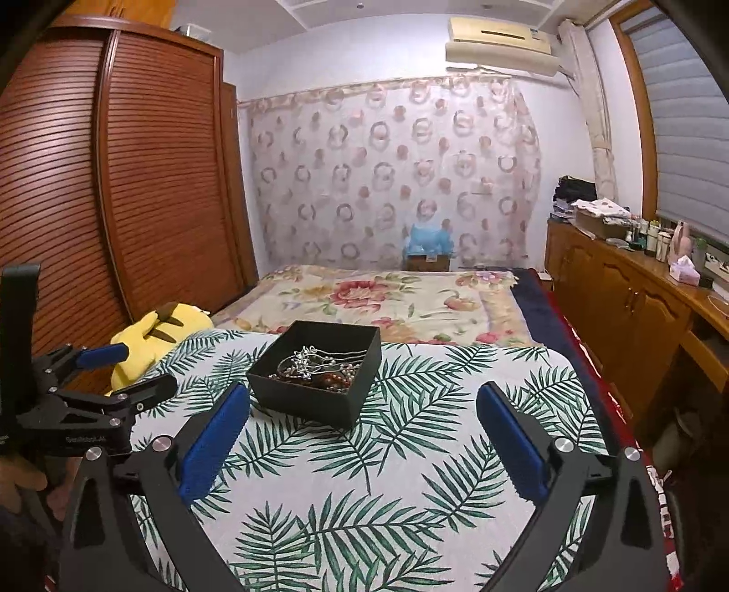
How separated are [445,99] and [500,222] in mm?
1035

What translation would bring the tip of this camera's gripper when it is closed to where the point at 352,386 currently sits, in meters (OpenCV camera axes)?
(-0.011, 0.043, 0.147)

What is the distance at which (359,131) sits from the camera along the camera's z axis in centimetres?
181.7

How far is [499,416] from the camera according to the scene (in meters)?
0.09

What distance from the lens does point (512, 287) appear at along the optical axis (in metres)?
1.23

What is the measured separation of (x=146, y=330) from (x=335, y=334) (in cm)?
61.7

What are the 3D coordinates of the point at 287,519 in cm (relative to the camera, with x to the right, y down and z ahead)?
(-6.7, 18.8, 19.0)

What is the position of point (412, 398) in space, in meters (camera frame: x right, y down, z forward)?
(0.058, 0.108, 0.319)

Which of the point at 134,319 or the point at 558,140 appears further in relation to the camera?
the point at 558,140

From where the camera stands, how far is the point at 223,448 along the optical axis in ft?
0.28

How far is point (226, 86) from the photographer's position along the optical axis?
1.54m

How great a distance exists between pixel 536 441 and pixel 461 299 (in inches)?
46.05

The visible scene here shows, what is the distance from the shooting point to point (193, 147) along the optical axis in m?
0.95

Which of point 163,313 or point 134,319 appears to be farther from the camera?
point 134,319

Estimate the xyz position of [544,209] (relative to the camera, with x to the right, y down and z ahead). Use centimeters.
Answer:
(142.2, -76.5, 177.0)

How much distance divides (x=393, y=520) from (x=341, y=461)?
83 mm

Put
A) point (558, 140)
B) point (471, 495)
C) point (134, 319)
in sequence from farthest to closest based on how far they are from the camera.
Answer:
point (558, 140) → point (134, 319) → point (471, 495)

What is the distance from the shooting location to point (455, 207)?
1950 mm

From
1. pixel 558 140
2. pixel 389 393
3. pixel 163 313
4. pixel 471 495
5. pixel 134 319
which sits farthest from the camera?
pixel 558 140

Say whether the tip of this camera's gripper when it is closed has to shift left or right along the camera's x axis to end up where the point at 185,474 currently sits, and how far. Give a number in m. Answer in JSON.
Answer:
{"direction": "left", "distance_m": 0.052}

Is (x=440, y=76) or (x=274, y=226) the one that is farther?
(x=274, y=226)

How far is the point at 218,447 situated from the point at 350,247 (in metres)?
2.22

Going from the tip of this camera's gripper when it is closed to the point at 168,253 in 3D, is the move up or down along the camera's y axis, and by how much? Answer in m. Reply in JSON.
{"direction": "up", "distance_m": 0.254}

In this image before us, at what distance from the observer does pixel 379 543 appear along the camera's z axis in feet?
0.55

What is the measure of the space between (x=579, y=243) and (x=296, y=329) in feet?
5.94

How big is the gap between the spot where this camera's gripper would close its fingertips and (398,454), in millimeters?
168

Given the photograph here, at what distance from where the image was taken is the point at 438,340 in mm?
896
